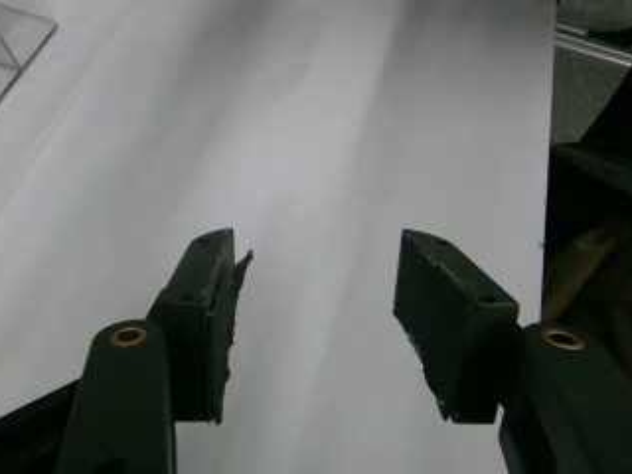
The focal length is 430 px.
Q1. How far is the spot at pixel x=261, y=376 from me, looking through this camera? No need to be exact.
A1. ~19 cm

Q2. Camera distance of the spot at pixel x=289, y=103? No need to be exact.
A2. ~25 cm

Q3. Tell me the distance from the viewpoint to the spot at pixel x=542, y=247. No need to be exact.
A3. ~24 cm

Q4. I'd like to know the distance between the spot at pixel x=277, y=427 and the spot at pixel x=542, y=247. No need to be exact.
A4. ~16 cm

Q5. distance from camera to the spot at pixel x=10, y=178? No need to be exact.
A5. ~21 cm

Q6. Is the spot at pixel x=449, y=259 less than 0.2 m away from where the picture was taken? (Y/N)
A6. Y

